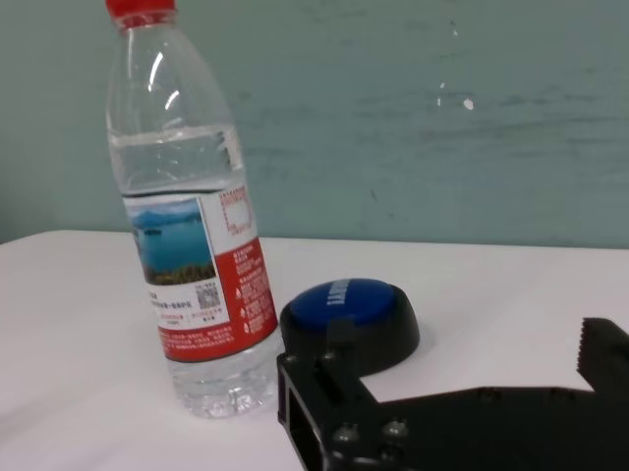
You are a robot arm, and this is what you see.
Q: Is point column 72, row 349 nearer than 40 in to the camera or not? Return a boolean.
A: true
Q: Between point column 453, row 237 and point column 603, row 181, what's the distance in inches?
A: about 5.4 in
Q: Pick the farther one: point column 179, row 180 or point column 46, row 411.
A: point column 46, row 411
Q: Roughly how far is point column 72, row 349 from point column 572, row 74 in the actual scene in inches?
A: about 16.9 in
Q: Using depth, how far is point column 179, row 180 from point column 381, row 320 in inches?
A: about 5.4 in
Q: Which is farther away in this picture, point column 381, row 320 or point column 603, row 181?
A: point column 603, row 181
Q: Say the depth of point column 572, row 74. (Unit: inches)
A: about 17.7 in
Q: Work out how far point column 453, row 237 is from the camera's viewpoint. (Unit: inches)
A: about 21.7 in
